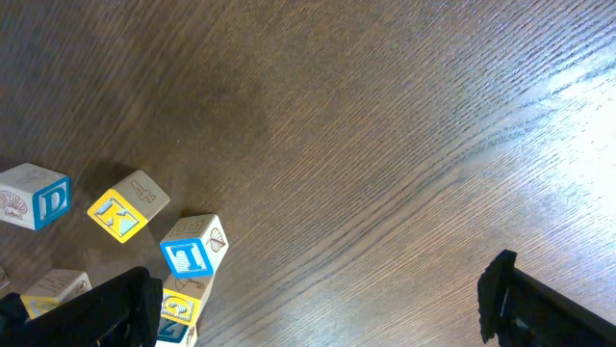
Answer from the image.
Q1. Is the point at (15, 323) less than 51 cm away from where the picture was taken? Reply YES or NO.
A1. YES

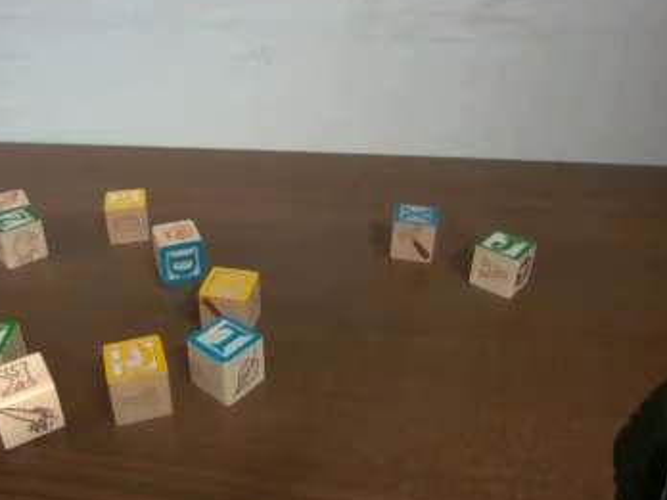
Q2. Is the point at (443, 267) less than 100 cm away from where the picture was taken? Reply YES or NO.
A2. YES

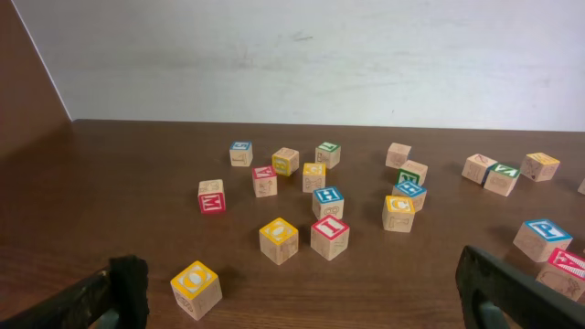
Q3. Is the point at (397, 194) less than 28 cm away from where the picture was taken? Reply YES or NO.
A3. NO

